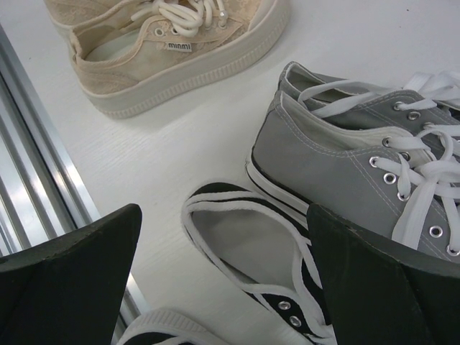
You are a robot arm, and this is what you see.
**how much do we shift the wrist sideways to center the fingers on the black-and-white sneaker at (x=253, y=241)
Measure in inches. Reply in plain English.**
Around 1.1 inches to the right.

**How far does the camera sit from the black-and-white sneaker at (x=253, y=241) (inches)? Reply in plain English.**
That's 10.8 inches.

